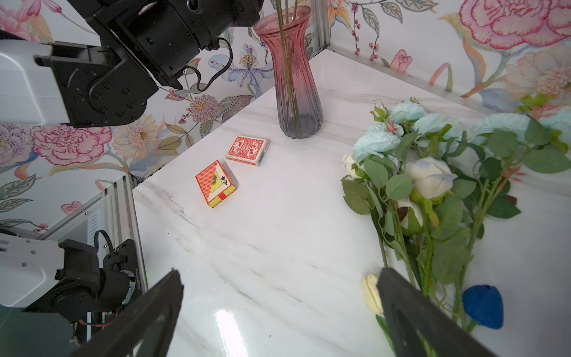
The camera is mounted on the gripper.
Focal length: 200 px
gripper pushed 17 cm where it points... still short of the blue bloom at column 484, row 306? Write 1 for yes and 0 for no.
0
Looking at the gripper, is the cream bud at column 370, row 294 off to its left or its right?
right
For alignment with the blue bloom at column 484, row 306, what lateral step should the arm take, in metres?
right 0.233 m
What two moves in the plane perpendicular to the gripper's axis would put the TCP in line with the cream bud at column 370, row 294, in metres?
right 0.121 m; down 0.168 m
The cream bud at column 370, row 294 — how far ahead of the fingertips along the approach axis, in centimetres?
10.8 cm
